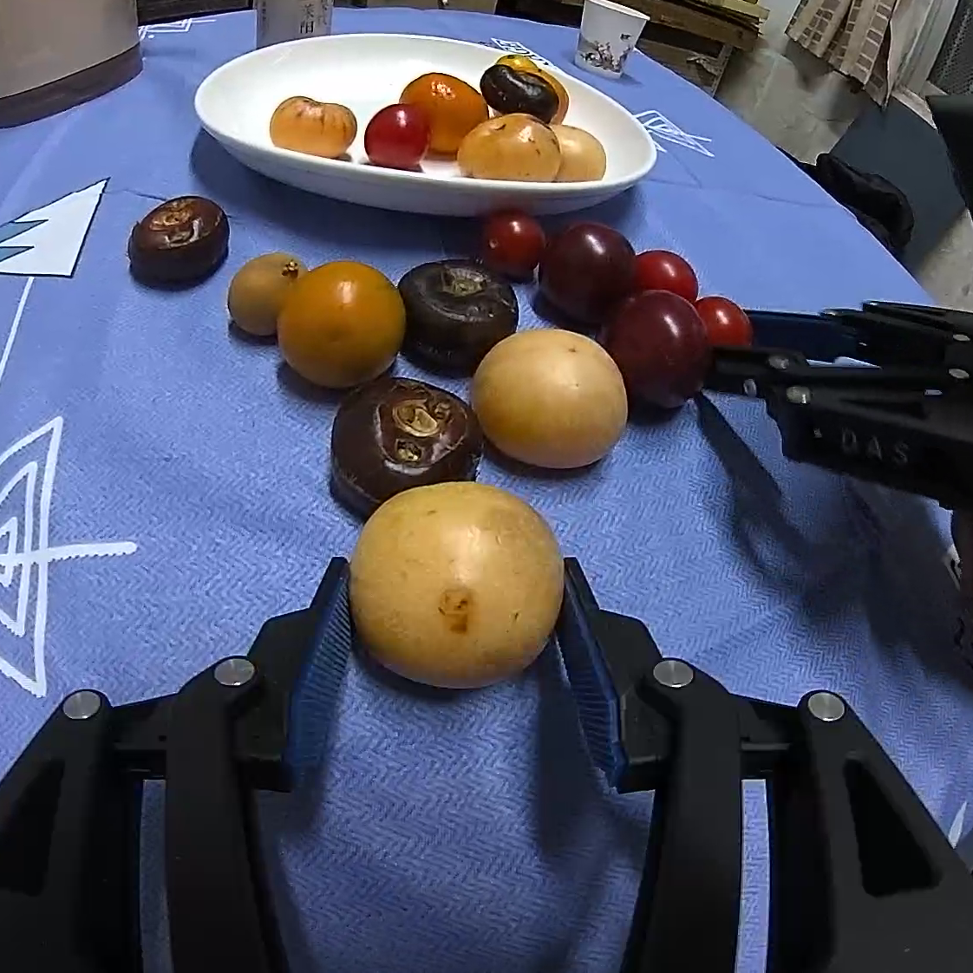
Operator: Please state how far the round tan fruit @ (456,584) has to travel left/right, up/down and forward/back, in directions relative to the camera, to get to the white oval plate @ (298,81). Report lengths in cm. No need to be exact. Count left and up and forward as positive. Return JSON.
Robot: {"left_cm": 10, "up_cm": 26, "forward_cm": 19}
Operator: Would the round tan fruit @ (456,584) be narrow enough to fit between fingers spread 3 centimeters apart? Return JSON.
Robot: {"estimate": false}
